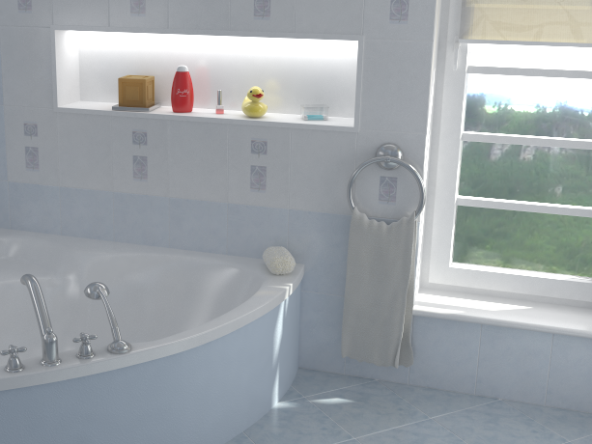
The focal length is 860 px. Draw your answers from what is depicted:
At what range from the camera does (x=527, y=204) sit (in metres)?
3.33

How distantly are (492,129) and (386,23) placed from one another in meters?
0.59

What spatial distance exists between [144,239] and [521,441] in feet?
5.40

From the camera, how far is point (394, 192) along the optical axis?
3242 mm

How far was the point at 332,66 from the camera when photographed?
3366mm

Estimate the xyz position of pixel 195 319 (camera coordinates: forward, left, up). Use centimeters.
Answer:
(340, 40, -39)

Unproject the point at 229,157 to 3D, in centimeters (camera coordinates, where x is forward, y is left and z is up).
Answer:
(337, 26, 25)

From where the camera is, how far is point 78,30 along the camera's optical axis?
133 inches

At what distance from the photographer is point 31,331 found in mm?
3360

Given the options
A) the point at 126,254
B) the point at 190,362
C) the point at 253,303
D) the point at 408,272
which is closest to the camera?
the point at 190,362

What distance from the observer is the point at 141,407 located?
2.63 meters

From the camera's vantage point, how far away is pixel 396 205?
3.25 m

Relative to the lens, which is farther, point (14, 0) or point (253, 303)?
point (14, 0)

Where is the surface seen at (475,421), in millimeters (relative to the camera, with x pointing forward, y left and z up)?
(3178, -646, -720)

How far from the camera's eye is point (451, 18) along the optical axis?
3210 mm

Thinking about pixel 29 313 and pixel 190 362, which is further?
pixel 29 313

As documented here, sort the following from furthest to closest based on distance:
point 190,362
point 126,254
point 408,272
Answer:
point 126,254, point 408,272, point 190,362

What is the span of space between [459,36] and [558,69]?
1.22 feet

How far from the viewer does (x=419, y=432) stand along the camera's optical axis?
10.1 ft

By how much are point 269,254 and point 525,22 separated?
1.26 metres

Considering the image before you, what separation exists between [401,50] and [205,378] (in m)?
1.35

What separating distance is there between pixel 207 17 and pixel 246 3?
17cm

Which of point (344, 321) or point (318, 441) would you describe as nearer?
point (318, 441)
